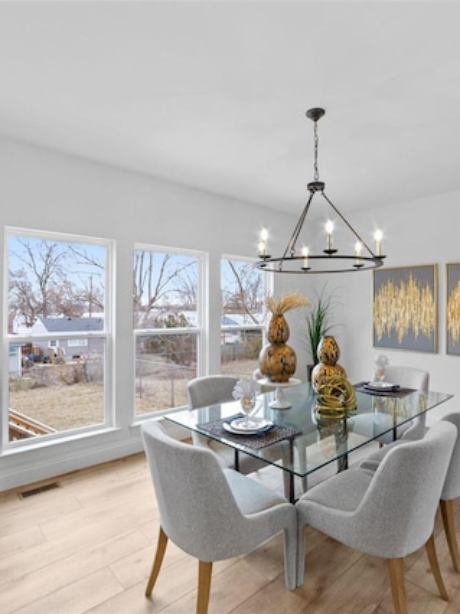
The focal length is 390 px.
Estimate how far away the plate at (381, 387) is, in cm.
296.1
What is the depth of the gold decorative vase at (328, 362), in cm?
250.2
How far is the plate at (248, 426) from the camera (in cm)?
204.1
